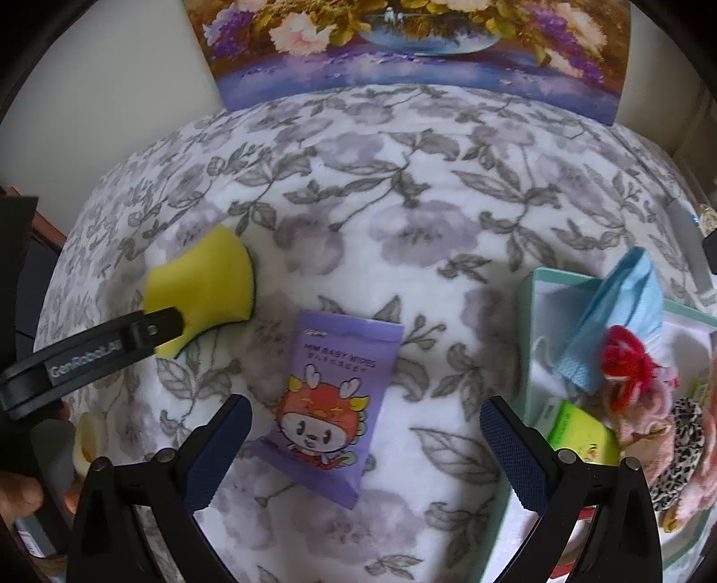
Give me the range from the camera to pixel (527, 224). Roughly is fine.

About 169 mm.

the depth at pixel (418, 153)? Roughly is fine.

About 202 mm.

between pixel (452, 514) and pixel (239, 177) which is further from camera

Pixel (239, 177).

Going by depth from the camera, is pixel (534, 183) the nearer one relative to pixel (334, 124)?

Yes.

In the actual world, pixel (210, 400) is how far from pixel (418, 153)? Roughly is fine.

About 252 mm.

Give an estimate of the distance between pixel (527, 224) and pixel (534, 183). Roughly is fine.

About 52 mm.

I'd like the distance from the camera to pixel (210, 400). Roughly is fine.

About 164 mm.

